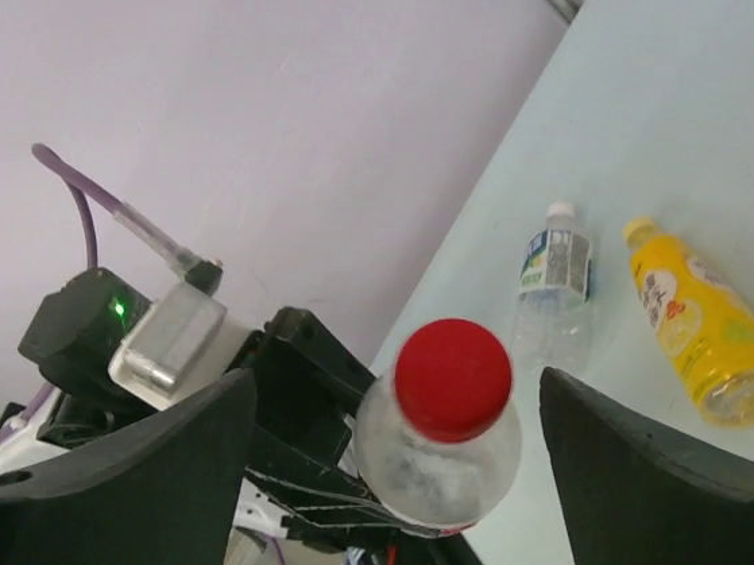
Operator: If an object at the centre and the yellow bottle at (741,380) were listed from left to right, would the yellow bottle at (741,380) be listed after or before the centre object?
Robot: after
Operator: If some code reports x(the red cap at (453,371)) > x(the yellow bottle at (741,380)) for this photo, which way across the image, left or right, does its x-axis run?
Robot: left
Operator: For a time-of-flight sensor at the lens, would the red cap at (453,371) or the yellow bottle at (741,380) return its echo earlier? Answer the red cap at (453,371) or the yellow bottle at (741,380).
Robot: the red cap
